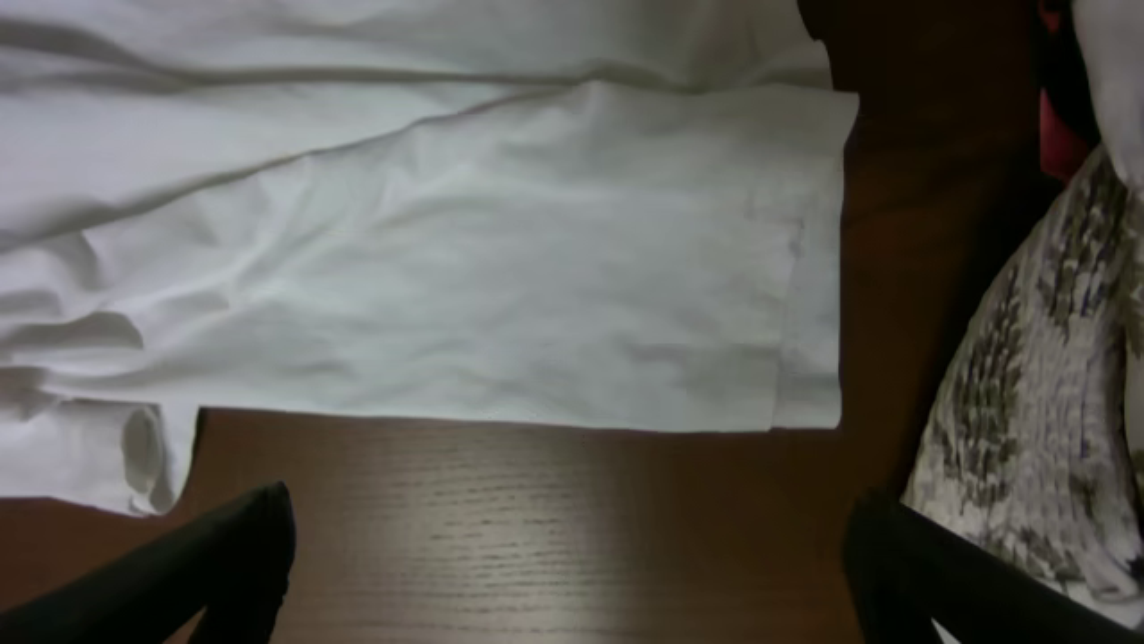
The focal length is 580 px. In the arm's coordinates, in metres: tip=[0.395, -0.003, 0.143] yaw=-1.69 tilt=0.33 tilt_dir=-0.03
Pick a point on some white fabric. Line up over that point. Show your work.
White fabric: at (542, 256)
Spot straight below the gripper: (579, 368)
Error right in the image ≈ -0.016 m
Error up in the image ≈ 0.046 m
Image right, in the arm's axes = (cos(yaw), sin(yaw)) = (cos(-1.69), sin(-1.69)) = (-0.119, -0.993)
Image up, in the arm's axes = (-sin(yaw), cos(yaw)) = (0.993, -0.119)
Move = error right · image right + error up · image up = -0.016 · (-0.119, -0.993) + 0.046 · (0.993, -0.119) = (0.048, 0.010) m
New position = tip + move = (0.395, -0.003) + (0.048, 0.010) = (0.443, 0.007) m
Length of the move = √(0.048² + 0.010²) = 0.049 m
Lined up already (within 0.02 m)? 0.049 ≥ 0.02, so no
